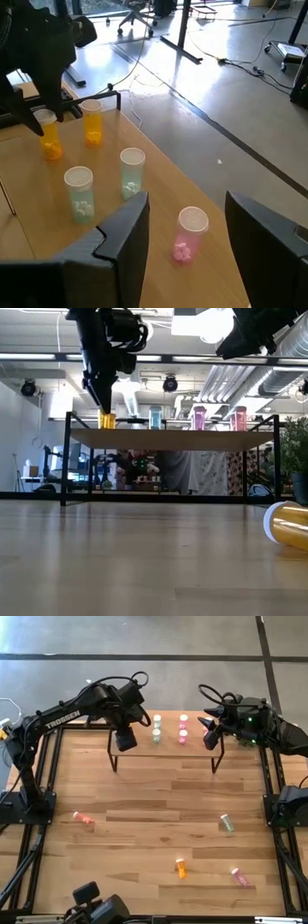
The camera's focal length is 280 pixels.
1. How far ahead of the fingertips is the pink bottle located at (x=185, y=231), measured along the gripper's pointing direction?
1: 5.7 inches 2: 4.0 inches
2
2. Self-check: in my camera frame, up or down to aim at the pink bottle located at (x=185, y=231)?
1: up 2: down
2
